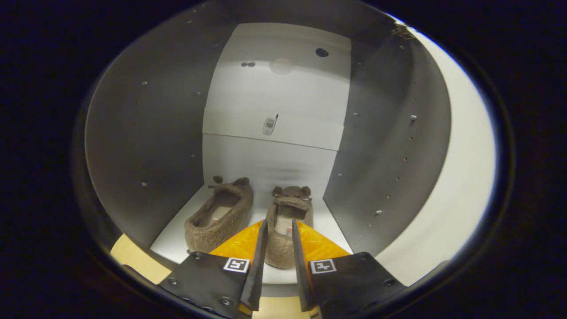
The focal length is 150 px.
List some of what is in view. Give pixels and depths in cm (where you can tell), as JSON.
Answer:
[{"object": "small fitting", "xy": [269, 125], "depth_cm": 30.5}, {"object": "pale back panel", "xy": [275, 164], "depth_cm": 34.0}, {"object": "bottom shelf", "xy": [177, 241], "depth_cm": 15.1}, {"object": "shoe cabinet", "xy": [146, 132]}]

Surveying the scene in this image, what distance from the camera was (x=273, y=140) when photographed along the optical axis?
1.042 feet

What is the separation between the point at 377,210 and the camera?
0.17 meters

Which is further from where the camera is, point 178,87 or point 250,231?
point 178,87

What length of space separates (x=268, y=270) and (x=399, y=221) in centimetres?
18.6

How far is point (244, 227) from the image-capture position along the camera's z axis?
9.15 inches

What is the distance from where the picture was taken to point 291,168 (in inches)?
13.65

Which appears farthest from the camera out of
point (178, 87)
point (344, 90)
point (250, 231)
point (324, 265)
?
point (344, 90)

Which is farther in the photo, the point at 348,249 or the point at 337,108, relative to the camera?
the point at 337,108

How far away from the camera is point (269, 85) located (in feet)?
0.89

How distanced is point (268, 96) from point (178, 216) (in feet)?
1.12

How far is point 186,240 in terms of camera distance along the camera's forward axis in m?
0.12

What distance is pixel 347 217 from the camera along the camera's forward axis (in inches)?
9.52

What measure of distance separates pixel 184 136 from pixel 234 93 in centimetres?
15.2

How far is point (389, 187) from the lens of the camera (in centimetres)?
15.5

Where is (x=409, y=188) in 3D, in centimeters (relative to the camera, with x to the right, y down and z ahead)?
(13.8, 3.0, 11.9)

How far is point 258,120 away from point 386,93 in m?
0.26

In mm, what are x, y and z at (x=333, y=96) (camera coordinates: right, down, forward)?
(106, -181, 287)
